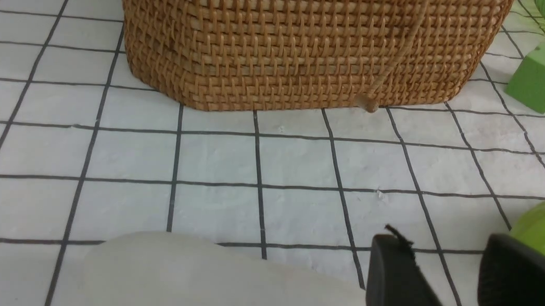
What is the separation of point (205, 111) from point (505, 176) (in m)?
0.193

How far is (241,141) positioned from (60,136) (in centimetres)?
10.4

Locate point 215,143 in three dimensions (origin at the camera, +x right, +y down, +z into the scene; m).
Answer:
(-0.034, -0.006, 0.280)

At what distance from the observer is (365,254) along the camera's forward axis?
24.2cm

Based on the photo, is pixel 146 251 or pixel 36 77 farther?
pixel 36 77

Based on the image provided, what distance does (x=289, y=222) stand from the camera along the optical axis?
0.816ft

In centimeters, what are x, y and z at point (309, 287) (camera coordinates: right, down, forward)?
(1.8, 6.4, 22.5)

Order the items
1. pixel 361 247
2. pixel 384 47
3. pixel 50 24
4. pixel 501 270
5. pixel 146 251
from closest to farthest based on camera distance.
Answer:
pixel 501 270 → pixel 146 251 → pixel 361 247 → pixel 384 47 → pixel 50 24

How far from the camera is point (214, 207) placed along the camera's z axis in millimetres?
248

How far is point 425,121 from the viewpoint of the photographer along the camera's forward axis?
1.071ft

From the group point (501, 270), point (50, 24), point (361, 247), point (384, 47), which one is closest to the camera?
point (501, 270)

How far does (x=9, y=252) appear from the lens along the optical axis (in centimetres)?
21.4

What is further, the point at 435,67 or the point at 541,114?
the point at 541,114

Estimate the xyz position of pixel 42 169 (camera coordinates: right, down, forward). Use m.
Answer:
(-0.122, 0.009, 0.248)

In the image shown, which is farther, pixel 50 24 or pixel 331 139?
pixel 50 24

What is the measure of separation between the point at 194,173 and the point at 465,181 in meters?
0.165

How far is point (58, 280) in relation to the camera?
208mm

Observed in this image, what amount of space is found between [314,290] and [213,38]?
144mm

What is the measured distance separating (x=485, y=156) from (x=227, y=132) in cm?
16.9

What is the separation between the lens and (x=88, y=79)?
30.2 centimetres

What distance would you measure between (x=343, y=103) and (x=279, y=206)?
98 millimetres

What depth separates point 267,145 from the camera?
0.937ft

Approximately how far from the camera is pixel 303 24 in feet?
0.866
